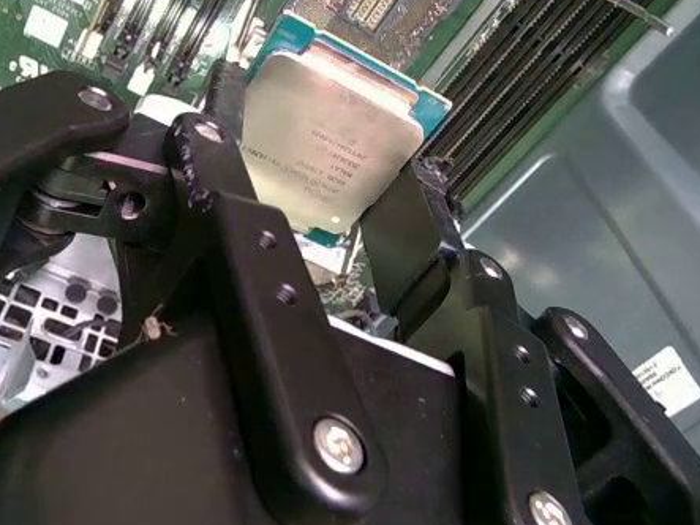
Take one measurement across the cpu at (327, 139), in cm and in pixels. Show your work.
Actual size ≈ 4.2 cm
Edges: (246, 92), (393, 178)
Apparent size = √((393 − 246)² + (178 − 92)²) = 170 px
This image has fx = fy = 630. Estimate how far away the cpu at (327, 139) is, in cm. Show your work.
Depth = focal length × actual size / apparent size = 630 × 4.2 / 170 = 15.6 cm
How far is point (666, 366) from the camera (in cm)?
16.6
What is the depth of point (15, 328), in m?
0.287
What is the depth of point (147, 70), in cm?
21.8
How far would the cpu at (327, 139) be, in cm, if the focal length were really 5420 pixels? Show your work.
Depth = focal length × actual size / apparent size = 5420 × 4.2 / 170 = 133.9 cm
